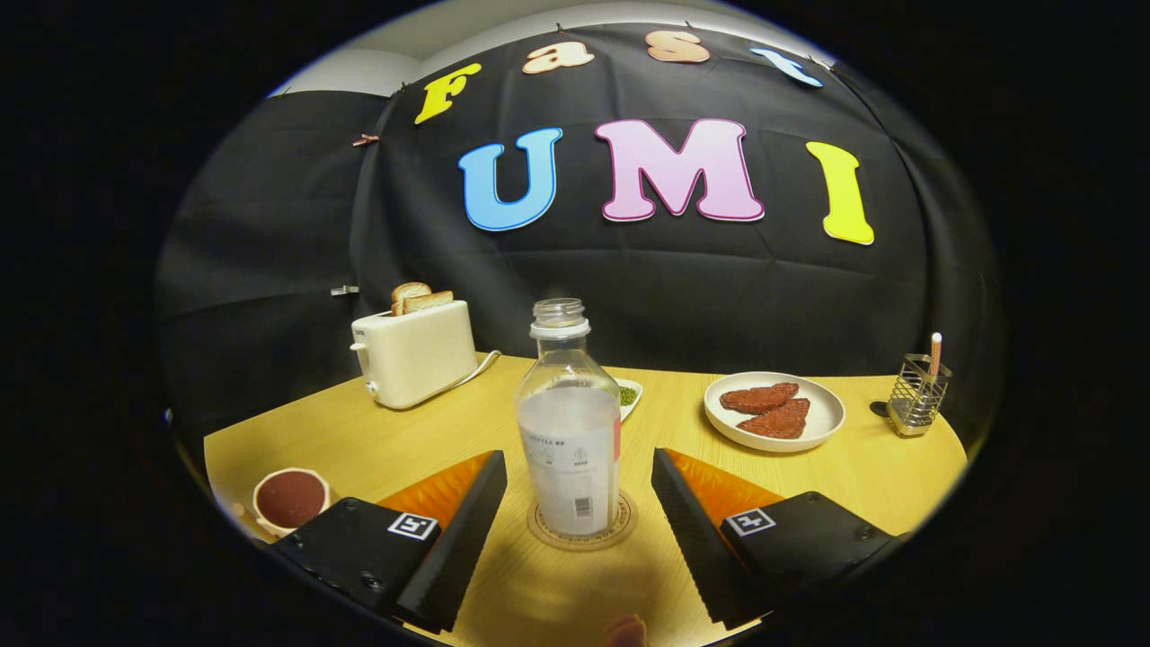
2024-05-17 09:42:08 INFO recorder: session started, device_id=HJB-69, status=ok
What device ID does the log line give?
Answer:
HJB-69
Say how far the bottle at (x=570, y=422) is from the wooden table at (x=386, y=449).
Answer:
About 12.8 inches
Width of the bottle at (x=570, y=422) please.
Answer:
About 2.0 inches
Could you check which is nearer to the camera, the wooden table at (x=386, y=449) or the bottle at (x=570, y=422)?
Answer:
The bottle
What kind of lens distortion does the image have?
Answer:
Fisheye distortion with dark, rounded edges
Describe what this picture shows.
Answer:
A fisheye view shows an open gripper facing a bottle on a wooden table, with a toaster and dishes of food around it and colourful letters on a black curtain behind.
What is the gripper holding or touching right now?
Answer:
Nothing; its jaws are open
